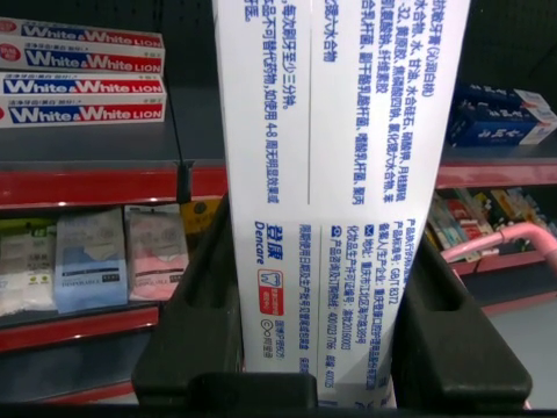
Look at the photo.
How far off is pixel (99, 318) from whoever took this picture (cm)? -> Roughly 70.7 cm.
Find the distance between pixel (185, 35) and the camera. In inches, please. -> Pixel (185, 35) sits about 24.1 in away.
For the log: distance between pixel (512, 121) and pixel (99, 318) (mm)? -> Approximately 820 mm.
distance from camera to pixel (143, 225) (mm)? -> It's 793 mm away.
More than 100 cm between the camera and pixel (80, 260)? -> No
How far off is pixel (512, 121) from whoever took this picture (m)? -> 0.642 m, roughly.
